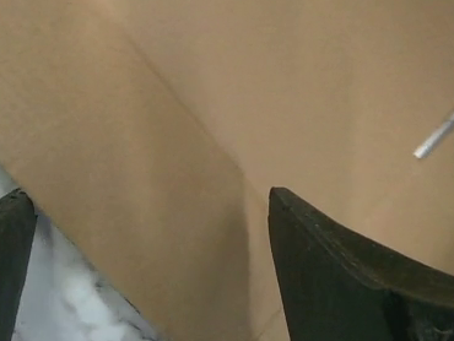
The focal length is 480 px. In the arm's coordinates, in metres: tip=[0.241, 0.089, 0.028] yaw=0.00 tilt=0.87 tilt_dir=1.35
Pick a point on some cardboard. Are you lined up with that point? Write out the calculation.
Cardboard: pixel (177, 28)
Spot straight below the gripper: (141, 191)
Offset right in the image ~ 0.014 m
Offset up in the image ~ 0.057 m
Image right, in the arm's axes = (cos(yaw), sin(yaw)) = (cos(0.00), sin(0.00)) = (1.000, 0.000)
Image up, in the arm's axes = (-sin(yaw), cos(yaw)) = (0.000, 1.000)
Move = offset right * image right + offset up * image up = 0.014 * (1.000, 0.000) + 0.057 * (0.000, 1.000) = (0.014, 0.057) m
Target = tip + move = (0.241, 0.089) + (0.014, 0.057) = (0.255, 0.146) m
Distance to move = sqrt(0.014**2 + 0.057**2) = 0.059 m
Lined up (within 0.02 m)? 0.059 >= 0.02, so no
